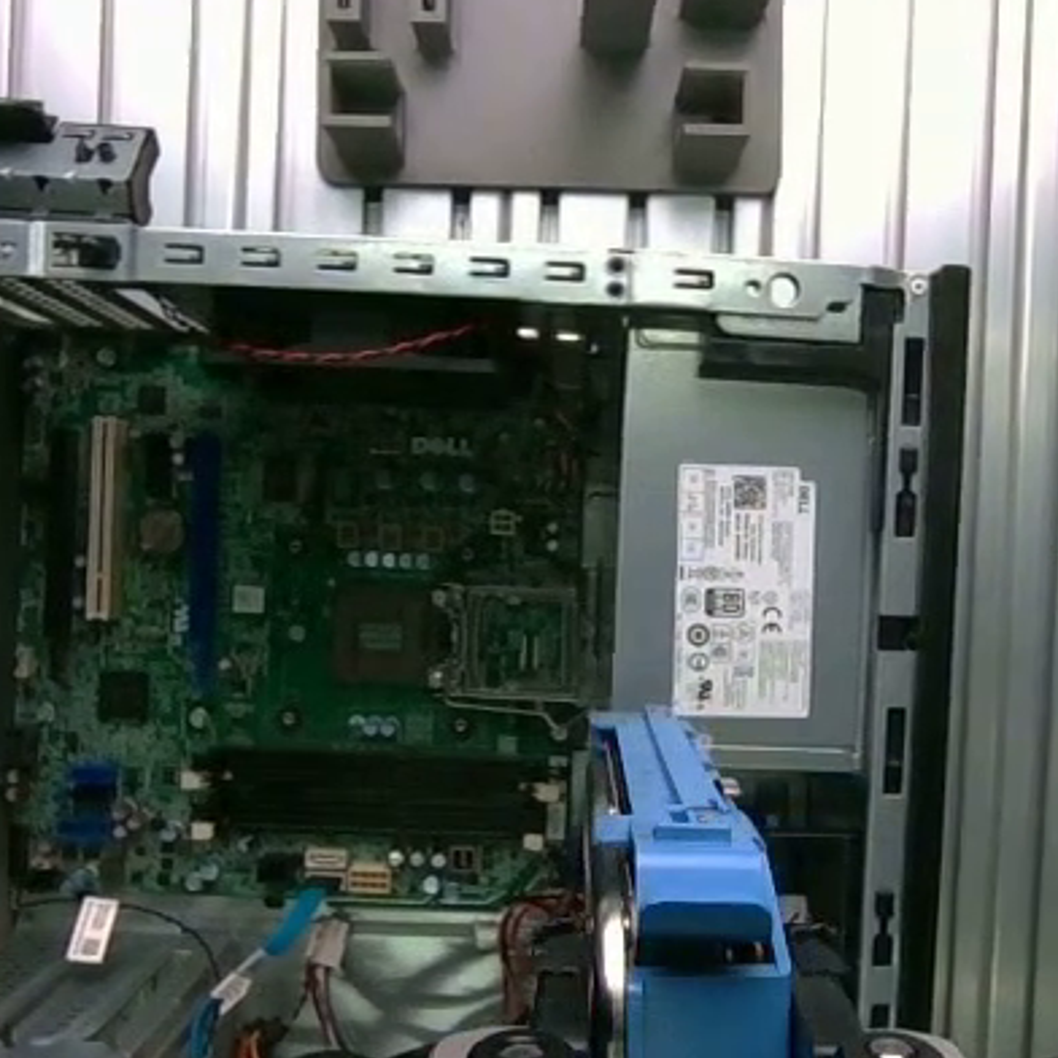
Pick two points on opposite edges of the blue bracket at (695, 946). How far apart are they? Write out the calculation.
Physical span ≈ 1.9 cm
Edge pixels: (636, 952), (784, 937)
Span in pixels = √((784 − 636)² + (952 − 937)²) = 149 px
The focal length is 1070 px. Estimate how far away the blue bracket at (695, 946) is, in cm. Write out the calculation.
Depth = focal length × physical span ÷ span in pixels = 1070 × 1.9 ÷ 149 = 13.6 cm
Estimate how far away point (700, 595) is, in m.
0.330
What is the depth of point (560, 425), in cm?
46.6
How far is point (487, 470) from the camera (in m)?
0.466
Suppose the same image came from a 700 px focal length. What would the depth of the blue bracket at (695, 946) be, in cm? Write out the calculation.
Depth = focal length × physical span ÷ span in pixels = 700 × 1.9 ÷ 149 = 8.9 cm
